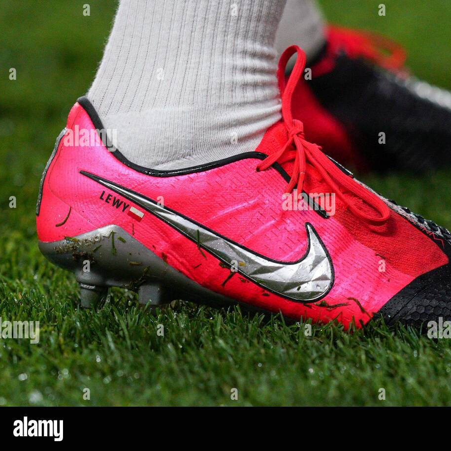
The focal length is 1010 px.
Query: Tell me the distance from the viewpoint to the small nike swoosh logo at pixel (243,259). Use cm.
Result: The estimated depth of the small nike swoosh logo at pixel (243,259) from the camera is 52.7 centimeters.
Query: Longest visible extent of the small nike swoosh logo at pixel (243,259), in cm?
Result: The estimated length of the small nike swoosh logo at pixel (243,259) is 14.4 centimeters.
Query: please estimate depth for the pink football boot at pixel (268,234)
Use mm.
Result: The camera sees the pink football boot at pixel (268,234) at a depth of 528 millimeters.
